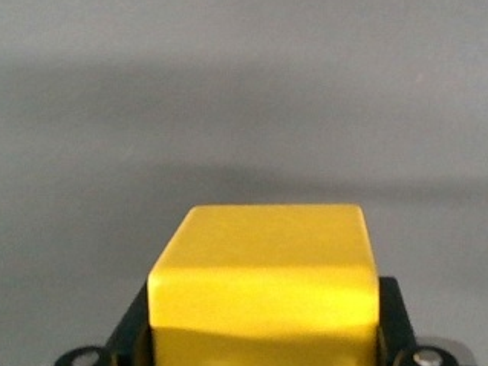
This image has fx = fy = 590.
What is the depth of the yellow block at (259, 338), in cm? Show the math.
Physical span ≈ 4.6 cm
Edge pixels: (153, 338), (375, 338)
Span in pixels = 375 − 153 = 222 px
Distance = focal length × physical span / span in pixels = 590 × 4.6 / 222 = 12.2 cm
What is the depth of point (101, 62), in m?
0.27
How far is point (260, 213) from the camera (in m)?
0.16
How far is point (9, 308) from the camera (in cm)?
30.4
